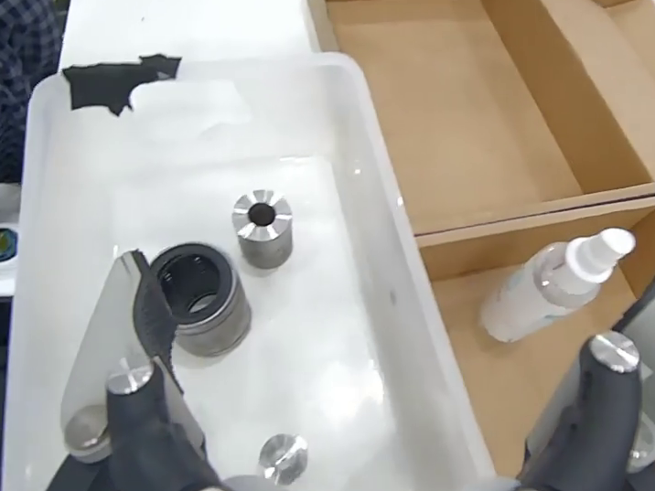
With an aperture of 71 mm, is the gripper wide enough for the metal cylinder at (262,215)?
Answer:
Yes
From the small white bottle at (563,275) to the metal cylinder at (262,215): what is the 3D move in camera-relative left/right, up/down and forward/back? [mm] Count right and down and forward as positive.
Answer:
[-177, -33, +61]
